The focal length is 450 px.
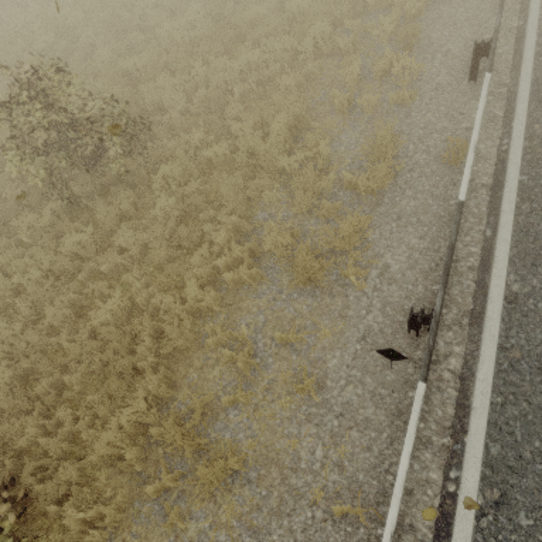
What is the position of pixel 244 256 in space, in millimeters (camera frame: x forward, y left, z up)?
(6761, 395, 228)

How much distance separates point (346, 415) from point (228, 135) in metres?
5.63

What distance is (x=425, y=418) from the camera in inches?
209

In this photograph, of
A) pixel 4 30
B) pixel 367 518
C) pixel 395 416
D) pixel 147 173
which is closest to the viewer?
pixel 367 518

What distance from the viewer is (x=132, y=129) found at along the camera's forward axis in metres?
8.49

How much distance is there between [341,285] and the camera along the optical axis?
254 inches

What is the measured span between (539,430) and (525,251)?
2.27 m

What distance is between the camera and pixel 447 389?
537cm

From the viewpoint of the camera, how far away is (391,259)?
21.2ft

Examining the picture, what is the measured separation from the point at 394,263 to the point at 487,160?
7.67 ft

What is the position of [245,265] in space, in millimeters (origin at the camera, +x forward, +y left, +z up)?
(6665, 368, 100)

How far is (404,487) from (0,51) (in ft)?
46.2

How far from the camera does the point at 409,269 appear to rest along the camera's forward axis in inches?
249

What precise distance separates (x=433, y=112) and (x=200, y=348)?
5.60 meters

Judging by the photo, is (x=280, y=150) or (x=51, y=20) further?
(x=51, y=20)

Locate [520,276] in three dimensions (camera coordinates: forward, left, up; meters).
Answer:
(5.73, -3.17, -0.06)

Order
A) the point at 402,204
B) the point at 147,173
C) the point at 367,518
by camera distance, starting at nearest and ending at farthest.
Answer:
1. the point at 367,518
2. the point at 402,204
3. the point at 147,173

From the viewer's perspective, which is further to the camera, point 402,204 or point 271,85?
point 271,85

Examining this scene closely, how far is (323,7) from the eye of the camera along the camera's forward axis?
957cm

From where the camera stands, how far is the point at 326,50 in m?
9.27

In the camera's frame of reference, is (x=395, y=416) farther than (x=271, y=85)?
No

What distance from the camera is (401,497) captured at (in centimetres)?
461

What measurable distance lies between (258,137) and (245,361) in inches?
162
